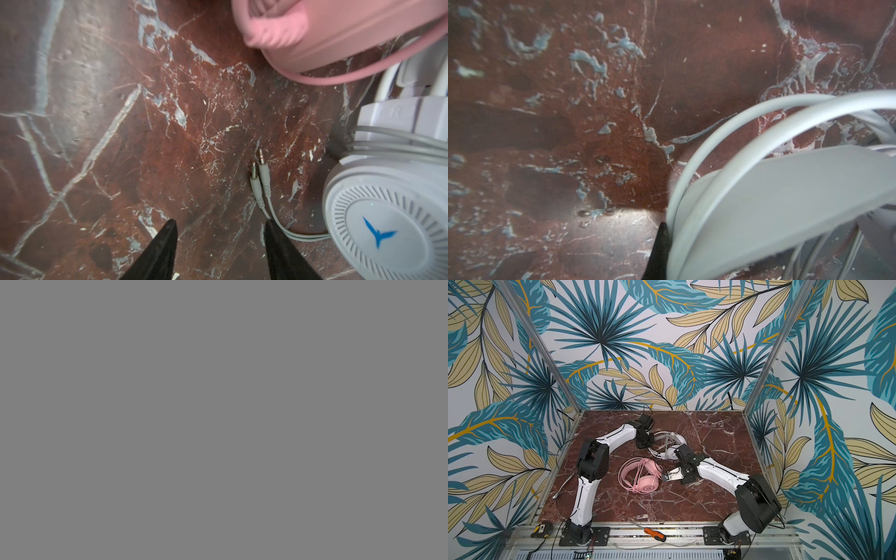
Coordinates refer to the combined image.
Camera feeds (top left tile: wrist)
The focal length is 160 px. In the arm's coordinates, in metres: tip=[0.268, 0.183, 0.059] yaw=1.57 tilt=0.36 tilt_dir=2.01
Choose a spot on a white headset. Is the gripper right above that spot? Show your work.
White headset: at (388, 230)
Where the gripper would land: (200, 181)
Gap right in the picture ~ 0.107 m
Gap up in the picture ~ -0.010 m
Picture right, in the arm's axes = (cos(yaw), sin(yaw)) = (cos(1.57), sin(1.57)) = (0.001, 1.000)
Picture up, in the arm's axes = (-sin(yaw), cos(yaw)) = (-1.000, 0.001)
Move = gap right * picture right + gap up * picture up = 0.107 * (0.001, 1.000) + (-0.010) * (-1.000, 0.001) = (0.010, 0.107) m
Target = tip + move = (0.268, 0.183) + (0.010, 0.107) = (0.278, 0.290) m
Length of the move = sqrt(0.010**2 + 0.107**2) = 0.107 m
Lined up (within 0.02 m)? 0.107 >= 0.02, so no
